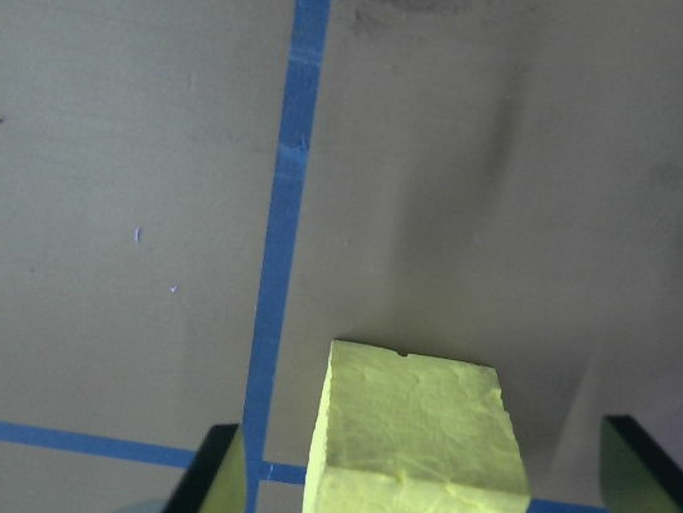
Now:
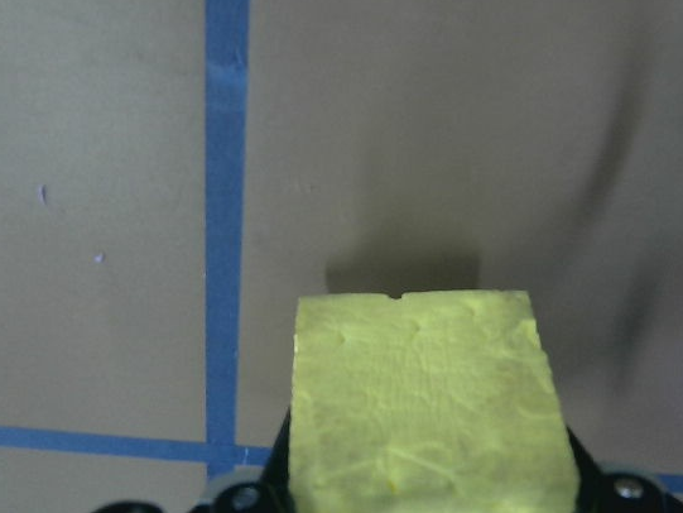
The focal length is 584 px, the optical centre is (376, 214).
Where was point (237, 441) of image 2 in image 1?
[265, 457]
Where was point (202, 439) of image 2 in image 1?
hidden
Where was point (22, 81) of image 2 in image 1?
[137, 149]
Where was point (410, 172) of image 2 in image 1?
[426, 235]
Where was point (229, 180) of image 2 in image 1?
[284, 232]
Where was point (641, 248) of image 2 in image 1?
[610, 306]
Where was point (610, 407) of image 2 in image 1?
[586, 445]
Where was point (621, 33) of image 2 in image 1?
[591, 139]
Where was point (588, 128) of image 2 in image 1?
[566, 208]
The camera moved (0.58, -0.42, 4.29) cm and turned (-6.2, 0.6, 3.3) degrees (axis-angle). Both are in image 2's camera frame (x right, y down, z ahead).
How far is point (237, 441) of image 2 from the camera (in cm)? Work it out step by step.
In image 1: (265, 457)
Lens distortion: small
Without the rotation = (265, 457) rotated by (6.2, -0.6, -3.3) degrees = (275, 392)
Disparity in y = 392 - 441 = -49 px
Pixels from centre = 392 - 214 = 178 px
Depth = (focal length * move down - pixels from centre * move ahead) / disparity = (584 * (-0.42) - 178 * 4.29) / (-49) = (-245.28 - 763.62) / (-49) = -1008.9 / (-49) = 20.6 cm
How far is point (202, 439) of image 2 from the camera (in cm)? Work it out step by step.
In image 1: hidden, so can't triangulate
Depth: about 20.6 cm
